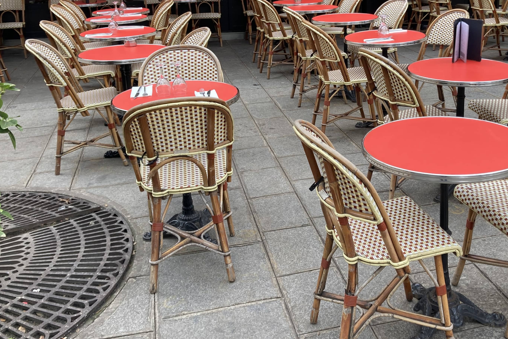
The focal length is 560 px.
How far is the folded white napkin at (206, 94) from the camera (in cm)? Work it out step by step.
Opposite edges: (194, 92), (217, 94)
Physical span ≈ 12.3 cm
Span in the image = √((217 − 194)² + (94 − 92)²) = 23 px
Distance = focal length × physical span ÷ span in the image = 560 × 12.3 ÷ 23 = 299.5 cm
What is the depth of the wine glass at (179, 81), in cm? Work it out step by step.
Opposite edges: (178, 61), (179, 96)
Physical span ≈ 18.7 cm
Span in the image = √((179 − 178)² + (96 − 61)²) = 35 px
Distance = focal length × physical span ÷ span in the image = 560 × 18.7 ÷ 35 = 299.2 cm
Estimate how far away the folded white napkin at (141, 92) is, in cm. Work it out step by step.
Opposite edges: (130, 93), (152, 90)
Physical span ≈ 12.3 cm
Span in the image = √((152 − 130)² + (93 − 90)²) = 22 px
Distance = focal length × physical span ÷ span in the image = 560 × 12.3 ÷ 22 = 313.1 cm
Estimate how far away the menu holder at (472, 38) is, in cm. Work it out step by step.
Opposite edges: (469, 18), (467, 59)
Physical span ≈ 26.4 cm
Span in the image = √((469 − 467)² + (59 − 18)²) = 41 px
Distance = focal length × physical span ÷ span in the image = 560 × 26.4 ÷ 41 = 360.6 cm
